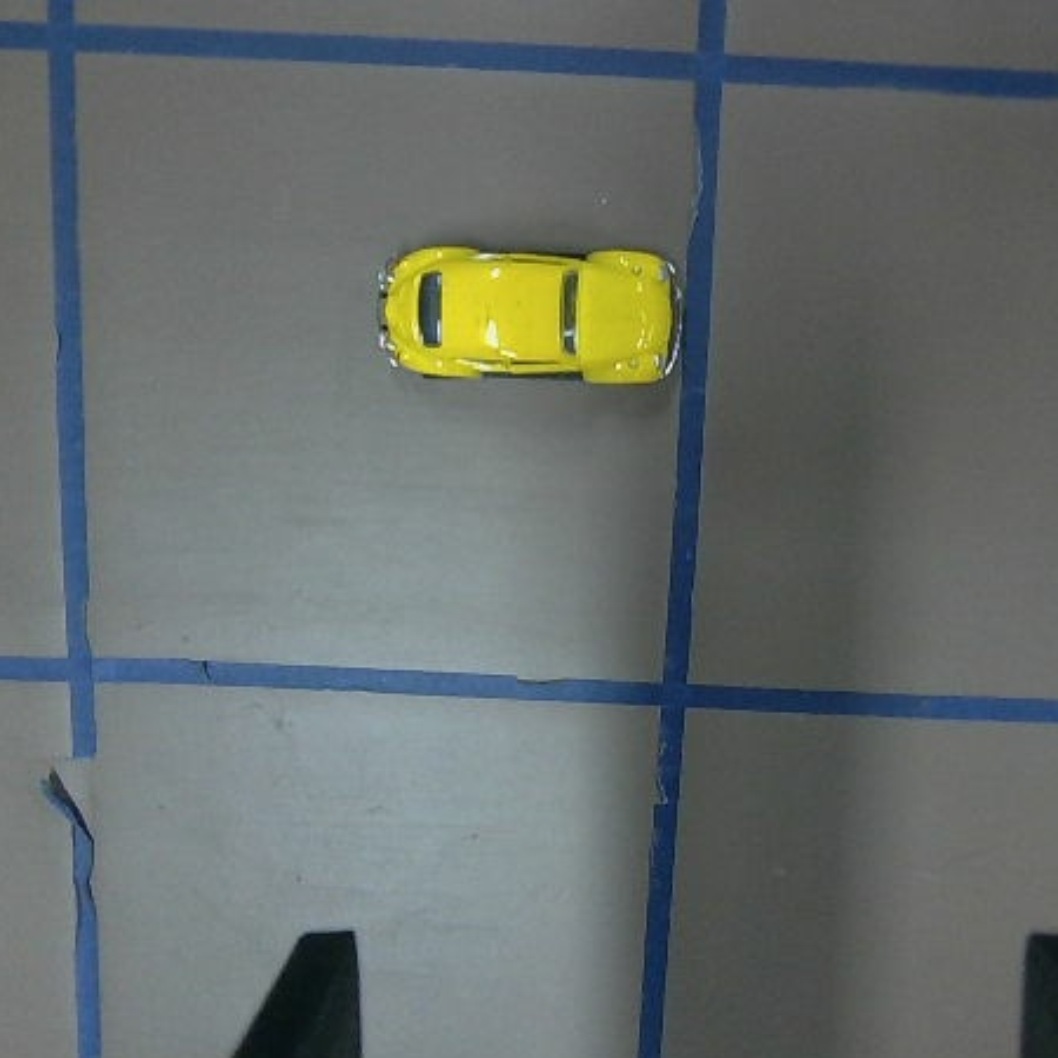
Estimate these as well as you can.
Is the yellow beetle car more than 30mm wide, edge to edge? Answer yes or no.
yes
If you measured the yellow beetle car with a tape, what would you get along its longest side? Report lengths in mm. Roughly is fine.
approximately 110mm
